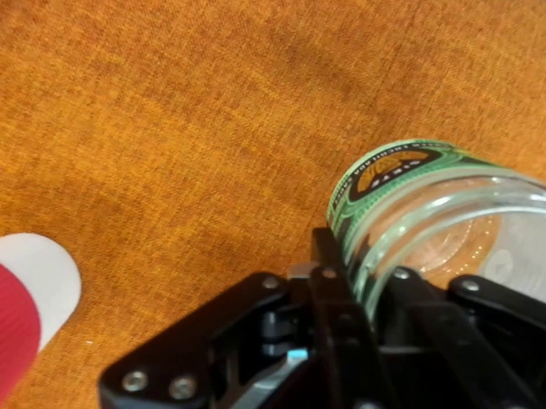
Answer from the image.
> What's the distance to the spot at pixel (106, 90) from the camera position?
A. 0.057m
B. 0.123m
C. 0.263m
C
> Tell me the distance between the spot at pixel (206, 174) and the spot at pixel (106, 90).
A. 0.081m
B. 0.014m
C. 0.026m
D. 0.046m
A
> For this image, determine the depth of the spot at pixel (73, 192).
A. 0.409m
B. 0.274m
B
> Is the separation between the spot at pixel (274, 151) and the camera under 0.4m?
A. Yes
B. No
A
